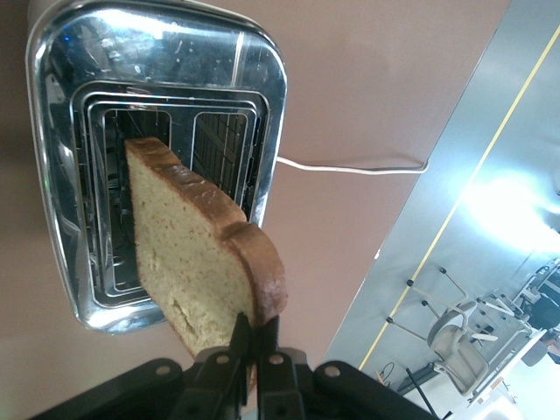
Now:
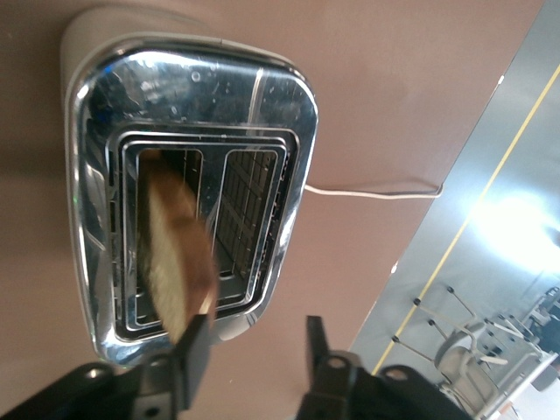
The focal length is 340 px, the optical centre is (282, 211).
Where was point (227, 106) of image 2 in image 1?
[191, 66]
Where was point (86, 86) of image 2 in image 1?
[44, 43]
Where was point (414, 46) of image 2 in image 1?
[394, 18]
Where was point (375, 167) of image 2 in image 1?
[359, 142]
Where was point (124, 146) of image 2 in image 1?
[89, 107]
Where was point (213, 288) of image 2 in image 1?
moved
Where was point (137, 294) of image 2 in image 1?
[116, 263]
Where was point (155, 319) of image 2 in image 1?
[135, 286]
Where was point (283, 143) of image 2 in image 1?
[252, 106]
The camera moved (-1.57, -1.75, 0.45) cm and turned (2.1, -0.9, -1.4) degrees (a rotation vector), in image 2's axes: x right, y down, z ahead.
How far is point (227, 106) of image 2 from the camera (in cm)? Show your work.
Same point in image 1: (191, 66)
Lens distortion: small
Corrected for the turn = (191, 66) rotated by (-2.1, 0.9, 1.4) degrees = (201, 79)
Disparity in y = 79 - 106 = -27 px
Pixels from centre = 79 - 211 = -132 px
Depth = (focal length * move down - pixels from centre * move ahead) / disparity = (340 * (-1.75) - (-132) * 0.45) / (-27) = (-595 - (-59.4)) / (-27) = -535.6 / (-27) = 19.8 cm
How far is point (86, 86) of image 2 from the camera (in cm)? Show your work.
Same point in image 1: (44, 43)
Lens distortion: small
Corrected for the turn = (44, 43) rotated by (-2.1, 0.9, 1.4) degrees = (60, 54)
Disparity in y = 54 - 86 = -32 px
Pixels from centre = 54 - 211 = -157 px
Depth = (focal length * move down - pixels from centre * move ahead) / disparity = (340 * (-1.75) - (-157) * 0.45) / (-32) = (-595 - (-70.65)) / (-32) = -524.35 / (-32) = 16.4 cm
